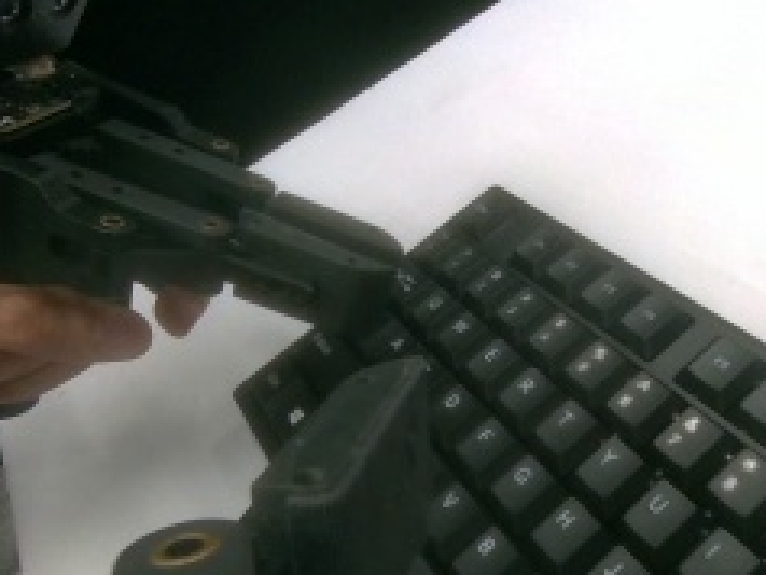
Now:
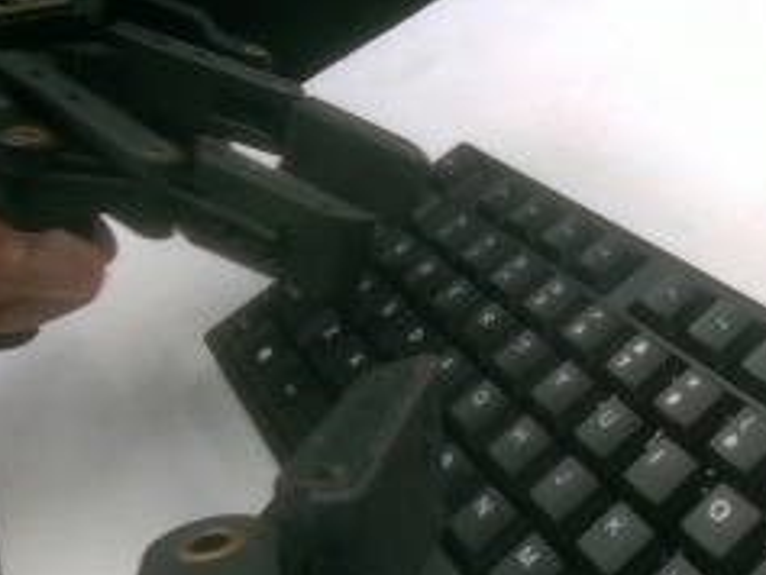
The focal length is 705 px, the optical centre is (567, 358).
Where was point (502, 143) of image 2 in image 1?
[534, 182]
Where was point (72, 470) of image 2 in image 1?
[101, 529]
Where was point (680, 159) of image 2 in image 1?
[721, 203]
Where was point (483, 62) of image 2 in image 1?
[512, 94]
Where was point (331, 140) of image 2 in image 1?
moved
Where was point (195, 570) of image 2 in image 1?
on the gripper
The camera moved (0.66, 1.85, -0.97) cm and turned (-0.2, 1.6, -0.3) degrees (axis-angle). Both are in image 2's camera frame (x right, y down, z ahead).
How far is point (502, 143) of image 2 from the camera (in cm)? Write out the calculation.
Same point in image 1: (534, 182)
Lens distortion: small
Corrected for the turn = (534, 182) rotated by (0.2, -1.6, 0.3) degrees = (515, 179)
Parallax in y = 179 - 143 = 36 px
Pixels from centre = 179 - 358 = -179 px
Depth = (focal length * move down - pixels from centre * move ahead) / parallax = (705 * 1.85 - (-179) * (-0.97)) / 36 = (1304.25 - 173.63) / 36 = 1130.62 / 36 = 31.4 cm
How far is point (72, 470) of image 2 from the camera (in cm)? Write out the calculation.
Same point in image 1: (101, 529)
Lens distortion: small
Corrected for the turn = (101, 529) rotated by (0.2, -1.6, 0.3) degrees = (72, 527)
Parallax in y = 527 - 470 = 57 px
Pixels from centre = 527 - 358 = 169 px
Depth = (focal length * move down - pixels from centre * move ahead) / parallax = (705 * 1.85 - 169 * (-0.97)) / 57 = (1304.25 - (-163.93)) / 57 = 1468.18 / 57 = 25.8 cm
